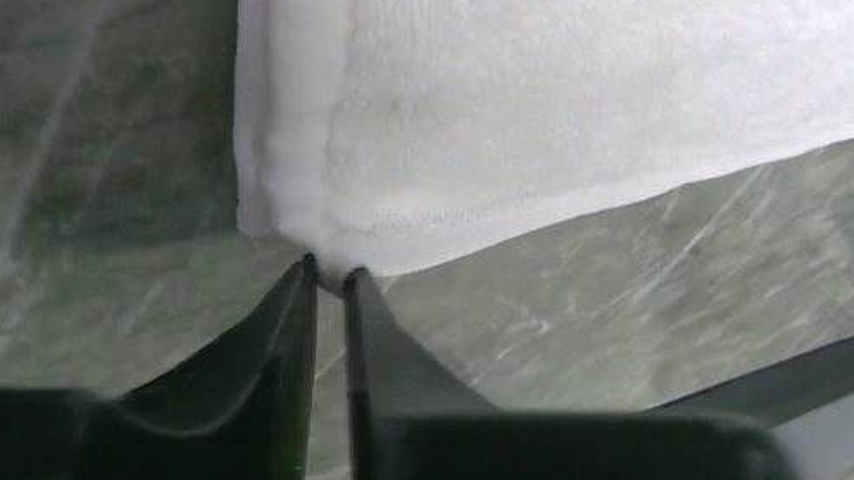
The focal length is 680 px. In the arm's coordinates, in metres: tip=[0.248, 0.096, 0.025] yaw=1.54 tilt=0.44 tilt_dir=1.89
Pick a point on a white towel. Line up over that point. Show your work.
White towel: at (535, 4)
Going straight down, the gripper lands at: (306, 232)
Offset right in the image ~ 0.054 m
Offset up in the image ~ 0.049 m
Image right, in the arm's axes = (cos(yaw), sin(yaw)) = (cos(1.54), sin(1.54)) = (0.031, 1.000)
Image up, in the arm's axes = (-sin(yaw), cos(yaw)) = (-1.000, 0.031)
Move = offset right * image right + offset up * image up = 0.054 * (0.031, 1.000) + 0.049 * (-1.000, 0.031) = (-0.047, 0.056) m
Target = tip + move = (0.248, 0.096) + (-0.047, 0.056) = (0.201, 0.152) m
Length of the move = sqrt((-0.047)**2 + 0.056**2) = 0.073 m
Lined up already (within 0.02 m)? 0.073 >= 0.02, so no
